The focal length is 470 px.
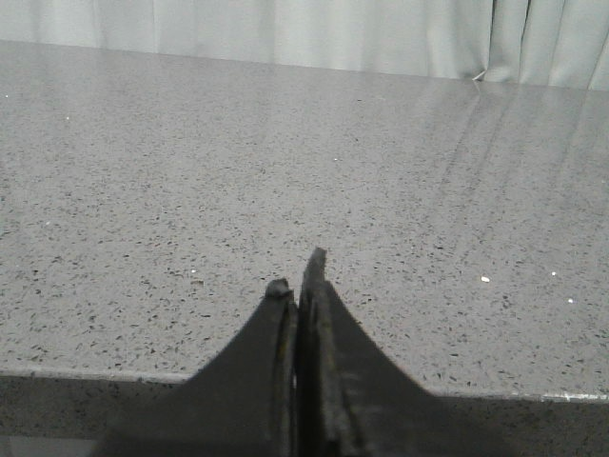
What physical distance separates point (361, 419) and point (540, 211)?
0.327 meters

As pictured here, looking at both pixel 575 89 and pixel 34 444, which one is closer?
pixel 34 444

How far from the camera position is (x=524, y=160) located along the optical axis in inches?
17.43

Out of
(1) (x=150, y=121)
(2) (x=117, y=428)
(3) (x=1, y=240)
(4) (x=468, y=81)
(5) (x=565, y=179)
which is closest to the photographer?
(2) (x=117, y=428)

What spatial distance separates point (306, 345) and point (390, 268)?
170 millimetres

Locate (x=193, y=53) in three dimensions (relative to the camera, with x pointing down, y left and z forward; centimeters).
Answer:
(-24.4, 17.7, 74.5)

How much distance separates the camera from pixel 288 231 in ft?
0.953

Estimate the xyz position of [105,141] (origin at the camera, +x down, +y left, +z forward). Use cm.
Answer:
(-5.6, 17.0, 39.8)

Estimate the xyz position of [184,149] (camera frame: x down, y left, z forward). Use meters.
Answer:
(-0.050, 0.103, 0.397)

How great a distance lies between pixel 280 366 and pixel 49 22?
2.689 ft

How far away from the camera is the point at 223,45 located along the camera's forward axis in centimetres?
73.8

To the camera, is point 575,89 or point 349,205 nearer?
point 349,205

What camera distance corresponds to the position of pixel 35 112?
1.470 feet

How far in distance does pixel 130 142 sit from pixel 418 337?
11.70 inches

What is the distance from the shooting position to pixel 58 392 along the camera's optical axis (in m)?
0.183

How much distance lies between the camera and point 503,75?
2.511 ft

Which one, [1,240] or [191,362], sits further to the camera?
[1,240]

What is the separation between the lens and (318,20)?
0.729 metres

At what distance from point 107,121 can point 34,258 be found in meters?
0.232

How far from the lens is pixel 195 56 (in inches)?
29.35

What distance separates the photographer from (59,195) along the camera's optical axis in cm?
30.8

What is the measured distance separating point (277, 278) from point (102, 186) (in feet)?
0.515

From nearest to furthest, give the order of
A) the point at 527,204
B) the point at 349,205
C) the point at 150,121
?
1. the point at 349,205
2. the point at 527,204
3. the point at 150,121
